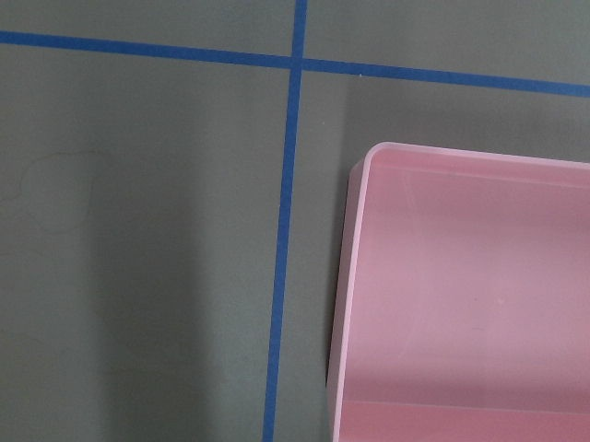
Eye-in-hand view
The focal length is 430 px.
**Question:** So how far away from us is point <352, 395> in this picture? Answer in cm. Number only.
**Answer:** 39.9

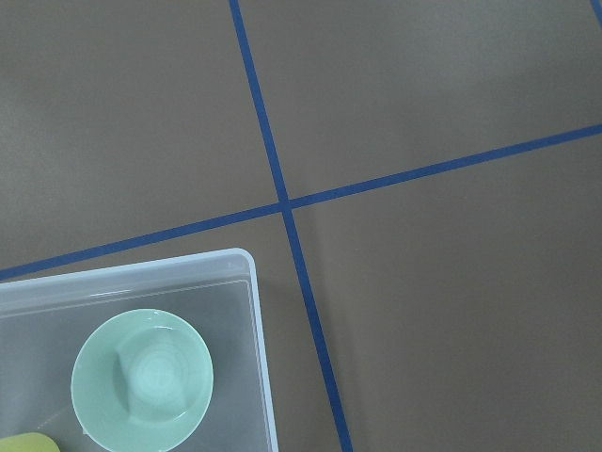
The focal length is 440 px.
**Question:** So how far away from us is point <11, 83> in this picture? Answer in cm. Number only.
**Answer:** 46.4

